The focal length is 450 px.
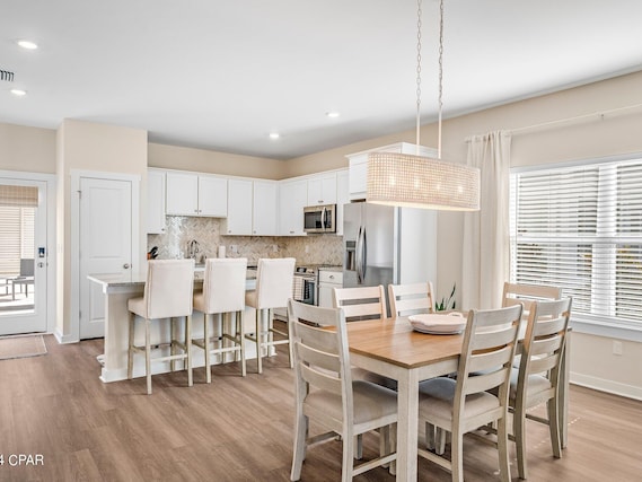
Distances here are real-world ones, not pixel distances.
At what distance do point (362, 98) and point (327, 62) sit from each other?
969 mm

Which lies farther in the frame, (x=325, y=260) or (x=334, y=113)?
(x=325, y=260)

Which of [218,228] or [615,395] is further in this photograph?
[218,228]

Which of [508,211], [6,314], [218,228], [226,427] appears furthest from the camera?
[218,228]

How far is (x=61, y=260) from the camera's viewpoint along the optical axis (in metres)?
5.52

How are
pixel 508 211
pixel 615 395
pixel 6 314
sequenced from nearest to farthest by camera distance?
1. pixel 615 395
2. pixel 508 211
3. pixel 6 314

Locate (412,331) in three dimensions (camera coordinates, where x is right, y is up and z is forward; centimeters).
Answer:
(54, -54, 266)

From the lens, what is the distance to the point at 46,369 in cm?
439

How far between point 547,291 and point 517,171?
1.81m

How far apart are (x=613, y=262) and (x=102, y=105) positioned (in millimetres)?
5257

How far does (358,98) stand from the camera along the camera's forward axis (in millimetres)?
4552

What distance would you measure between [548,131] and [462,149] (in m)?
0.98

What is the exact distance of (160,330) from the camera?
4.33m

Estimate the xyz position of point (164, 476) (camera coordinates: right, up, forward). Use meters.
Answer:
(-0.86, -1.29, 2.45)

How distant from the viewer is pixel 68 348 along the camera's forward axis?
17.2ft

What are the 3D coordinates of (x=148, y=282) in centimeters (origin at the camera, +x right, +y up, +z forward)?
(-144, -35, 374)

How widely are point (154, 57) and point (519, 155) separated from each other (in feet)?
11.4

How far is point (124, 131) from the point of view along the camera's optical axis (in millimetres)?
5774

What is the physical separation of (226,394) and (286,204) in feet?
13.4

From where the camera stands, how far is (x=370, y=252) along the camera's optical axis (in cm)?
514

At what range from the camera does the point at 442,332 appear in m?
2.56

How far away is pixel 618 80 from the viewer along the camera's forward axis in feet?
12.4

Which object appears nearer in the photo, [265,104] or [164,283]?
[164,283]
